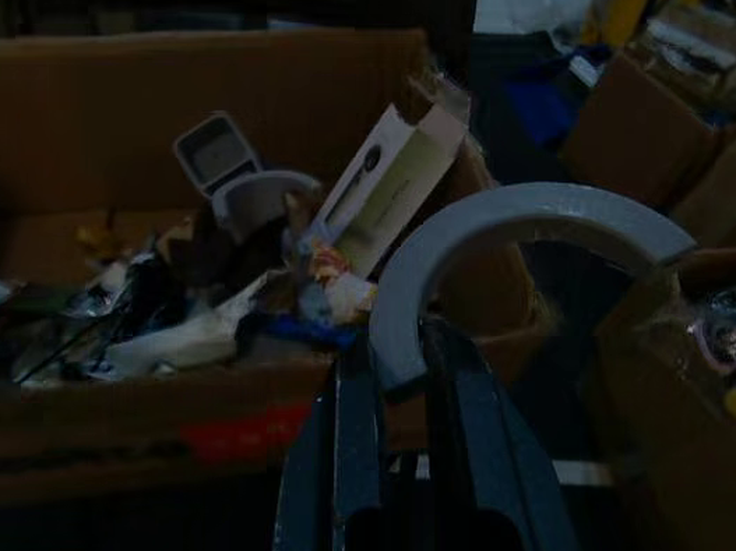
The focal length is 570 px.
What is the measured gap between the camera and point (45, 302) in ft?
1.444

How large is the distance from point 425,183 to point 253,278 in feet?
0.456

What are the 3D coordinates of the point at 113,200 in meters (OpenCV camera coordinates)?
(-0.245, -0.073, 0.541)

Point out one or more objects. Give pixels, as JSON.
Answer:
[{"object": "grey curved band", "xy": [524, 233]}]

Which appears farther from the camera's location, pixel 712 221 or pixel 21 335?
pixel 712 221

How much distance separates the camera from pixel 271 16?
48.6 cm

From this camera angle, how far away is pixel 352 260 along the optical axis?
44.3 centimetres

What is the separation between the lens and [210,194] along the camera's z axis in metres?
0.377

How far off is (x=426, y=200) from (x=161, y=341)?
206 mm

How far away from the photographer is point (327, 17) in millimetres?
481

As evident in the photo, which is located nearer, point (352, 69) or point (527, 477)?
point (527, 477)

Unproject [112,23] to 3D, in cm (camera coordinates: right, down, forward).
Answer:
(-23.1, -22.8, 50.2)

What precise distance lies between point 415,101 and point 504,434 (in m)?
0.403

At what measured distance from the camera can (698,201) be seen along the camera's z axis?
0.907 metres

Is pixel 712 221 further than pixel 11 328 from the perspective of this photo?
Yes

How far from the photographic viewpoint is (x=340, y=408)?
80 millimetres

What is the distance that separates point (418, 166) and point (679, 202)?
720 mm

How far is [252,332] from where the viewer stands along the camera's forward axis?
0.352 meters
